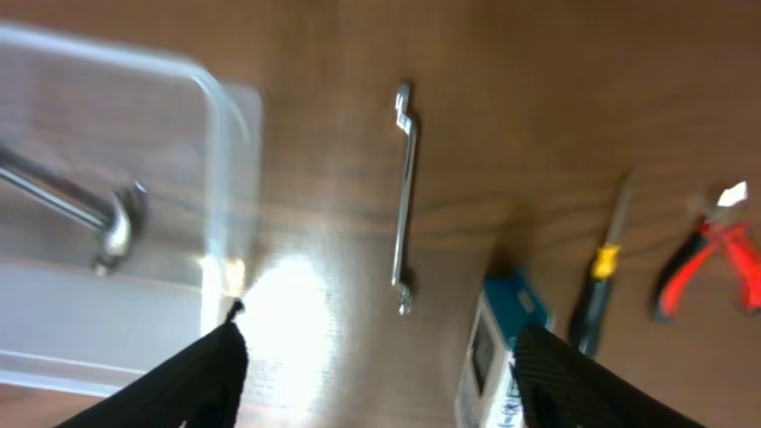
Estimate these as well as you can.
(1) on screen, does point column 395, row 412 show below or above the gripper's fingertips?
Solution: Below
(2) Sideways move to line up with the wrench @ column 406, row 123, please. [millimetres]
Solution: 19 millimetres right
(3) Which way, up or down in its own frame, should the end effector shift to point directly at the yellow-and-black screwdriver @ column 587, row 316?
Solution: Down
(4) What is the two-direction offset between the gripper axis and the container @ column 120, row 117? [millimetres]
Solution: 181 millimetres left and 21 millimetres up
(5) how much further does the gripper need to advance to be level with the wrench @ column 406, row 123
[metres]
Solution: 0.195 metres
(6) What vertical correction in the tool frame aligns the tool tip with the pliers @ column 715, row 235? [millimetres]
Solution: 59 millimetres down
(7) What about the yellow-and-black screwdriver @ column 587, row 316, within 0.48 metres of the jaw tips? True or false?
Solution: True
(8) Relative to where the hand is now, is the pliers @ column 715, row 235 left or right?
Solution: Right
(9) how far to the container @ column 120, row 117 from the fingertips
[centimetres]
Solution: 27.0 centimetres
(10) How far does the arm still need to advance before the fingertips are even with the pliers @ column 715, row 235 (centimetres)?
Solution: 17.5 centimetres
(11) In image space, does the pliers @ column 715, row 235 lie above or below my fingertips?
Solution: Above
